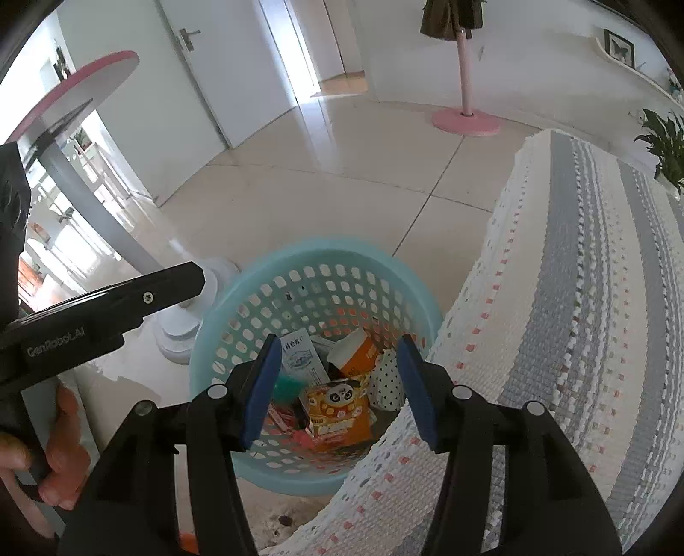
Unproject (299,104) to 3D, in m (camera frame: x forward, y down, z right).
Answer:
(1.895, -1.475, -0.354)

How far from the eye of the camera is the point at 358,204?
877mm

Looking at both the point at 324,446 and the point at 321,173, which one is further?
the point at 321,173

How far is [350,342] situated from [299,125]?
1.620m

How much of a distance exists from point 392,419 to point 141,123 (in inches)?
74.96

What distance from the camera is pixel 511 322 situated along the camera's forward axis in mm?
146

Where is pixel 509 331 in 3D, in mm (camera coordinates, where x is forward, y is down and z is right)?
(143, 35, 108)

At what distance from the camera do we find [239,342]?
0.325m

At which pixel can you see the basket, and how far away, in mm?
(240,300), 320 mm

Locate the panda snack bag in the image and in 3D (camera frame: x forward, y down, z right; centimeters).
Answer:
[340, 411], at (27.8, 15.4, -0.1)

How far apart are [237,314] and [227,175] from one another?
1.306m

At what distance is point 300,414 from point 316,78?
269.1 centimetres

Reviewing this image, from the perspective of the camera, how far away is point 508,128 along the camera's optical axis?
995 mm

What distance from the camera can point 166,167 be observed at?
1.366 meters

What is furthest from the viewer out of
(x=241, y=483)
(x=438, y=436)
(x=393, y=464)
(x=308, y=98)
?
(x=308, y=98)

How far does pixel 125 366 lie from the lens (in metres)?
0.690

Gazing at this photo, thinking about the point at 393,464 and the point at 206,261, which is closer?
the point at 393,464

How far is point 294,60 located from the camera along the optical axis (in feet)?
5.593

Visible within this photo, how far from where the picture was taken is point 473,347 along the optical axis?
0.147 metres
